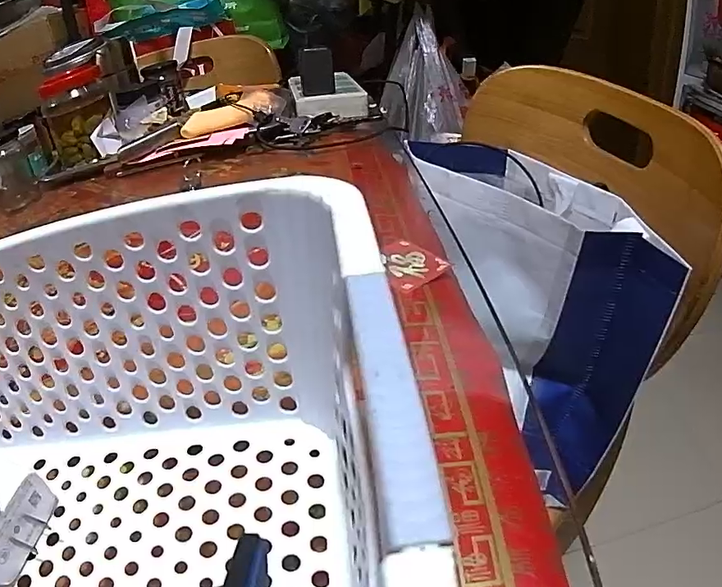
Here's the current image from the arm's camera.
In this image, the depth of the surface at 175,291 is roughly 19 centimeters.
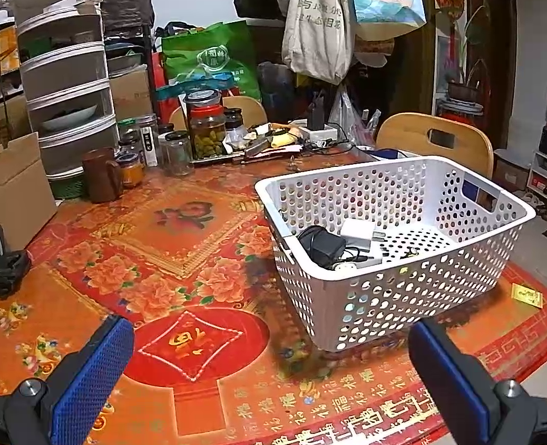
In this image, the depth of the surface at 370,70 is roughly 119 centimeters.
